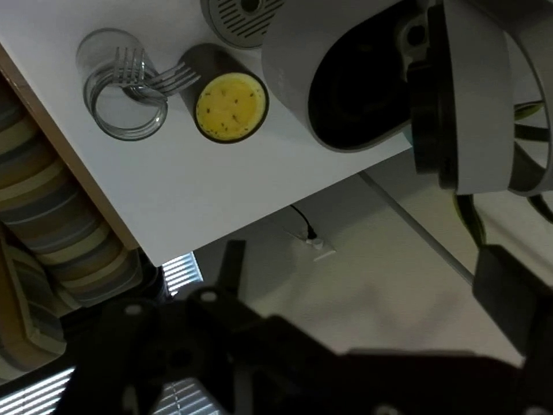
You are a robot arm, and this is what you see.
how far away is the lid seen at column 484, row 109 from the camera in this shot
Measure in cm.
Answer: around 21.7 centimetres
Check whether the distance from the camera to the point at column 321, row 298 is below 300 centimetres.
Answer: yep
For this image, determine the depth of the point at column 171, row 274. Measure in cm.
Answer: around 129.9 centimetres
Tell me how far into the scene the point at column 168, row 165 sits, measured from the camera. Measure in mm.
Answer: around 617 millimetres
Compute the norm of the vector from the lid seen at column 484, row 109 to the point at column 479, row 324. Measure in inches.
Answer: around 34.9 inches
